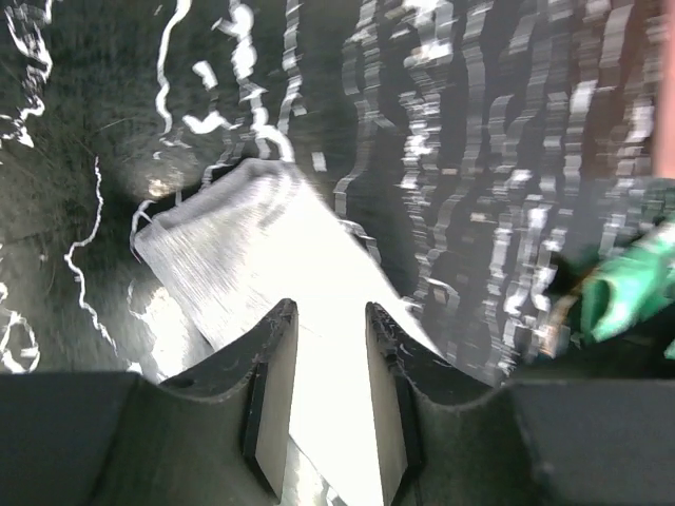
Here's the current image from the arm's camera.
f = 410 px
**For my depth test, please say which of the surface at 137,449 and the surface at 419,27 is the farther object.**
the surface at 419,27

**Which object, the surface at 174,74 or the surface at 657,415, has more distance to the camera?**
the surface at 174,74

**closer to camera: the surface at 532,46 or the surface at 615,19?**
the surface at 532,46

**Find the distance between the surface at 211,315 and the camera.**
approximately 18.4 cm

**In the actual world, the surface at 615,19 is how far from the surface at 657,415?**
approximately 43.6 cm

